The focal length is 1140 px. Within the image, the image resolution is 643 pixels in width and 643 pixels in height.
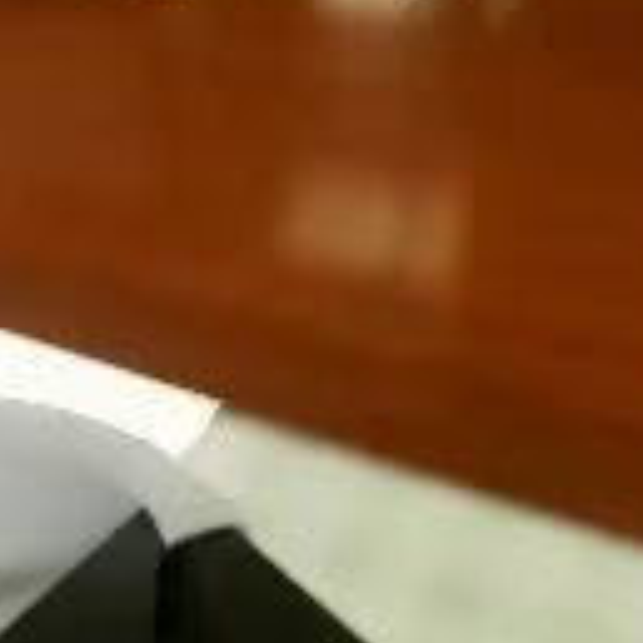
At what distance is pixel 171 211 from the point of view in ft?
2.955

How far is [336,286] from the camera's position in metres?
0.833

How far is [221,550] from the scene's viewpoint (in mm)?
169

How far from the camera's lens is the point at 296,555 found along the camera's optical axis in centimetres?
79.1

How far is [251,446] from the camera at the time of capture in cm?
85.5

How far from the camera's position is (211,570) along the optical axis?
0.527 feet

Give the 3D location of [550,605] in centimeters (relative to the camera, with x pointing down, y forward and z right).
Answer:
(18.2, 76.3, 14.5)

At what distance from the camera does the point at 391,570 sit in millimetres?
782

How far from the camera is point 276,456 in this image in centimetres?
84.9

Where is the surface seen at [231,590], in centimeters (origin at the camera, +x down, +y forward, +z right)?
(3.6, 15.3, -1.2)

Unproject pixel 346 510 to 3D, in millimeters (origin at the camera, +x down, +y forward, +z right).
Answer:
(133, 815, 17)

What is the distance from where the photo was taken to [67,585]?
0.498ft
